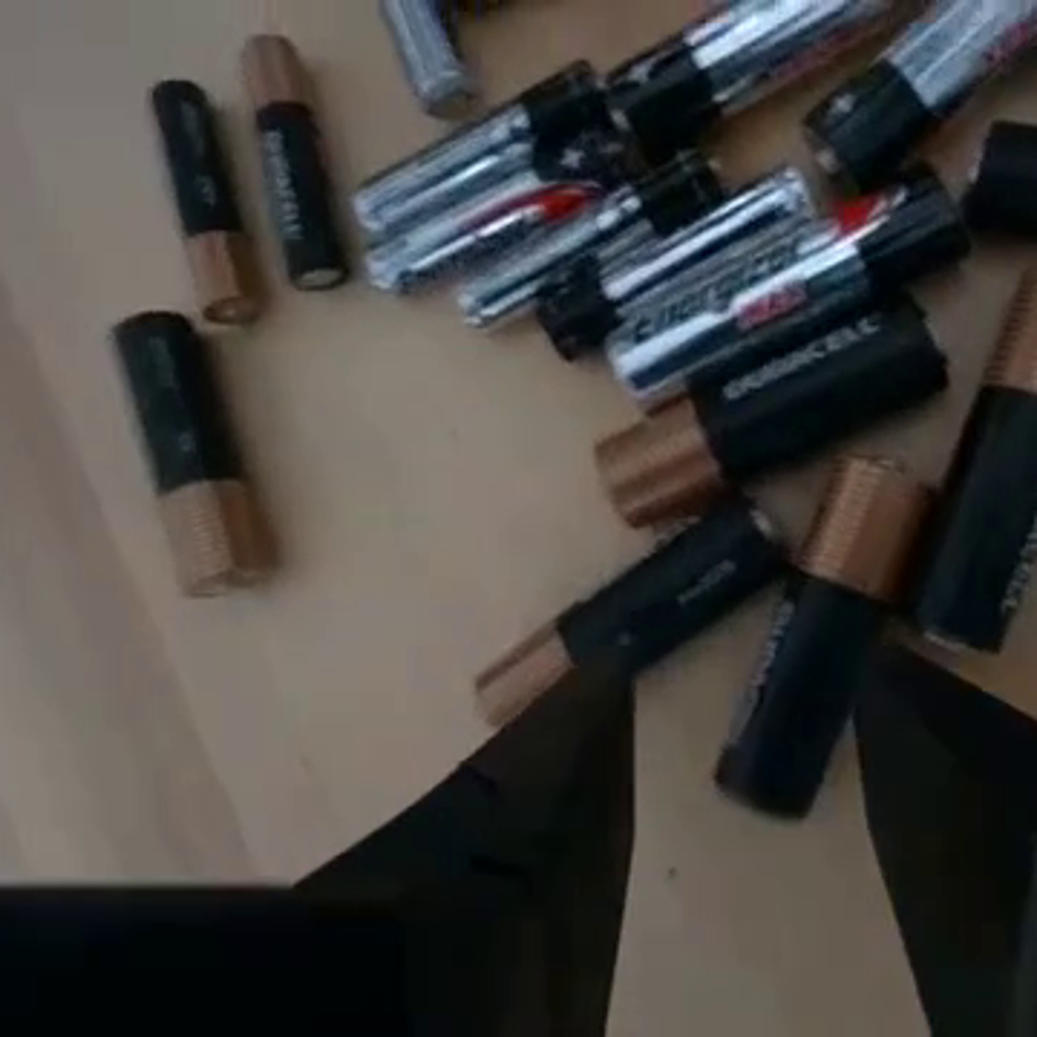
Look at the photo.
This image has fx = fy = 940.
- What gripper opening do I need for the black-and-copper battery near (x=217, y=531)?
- 0.014 meters.
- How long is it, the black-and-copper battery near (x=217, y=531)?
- 0.049 meters.
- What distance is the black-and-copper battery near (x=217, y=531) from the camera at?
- 0.152 meters.
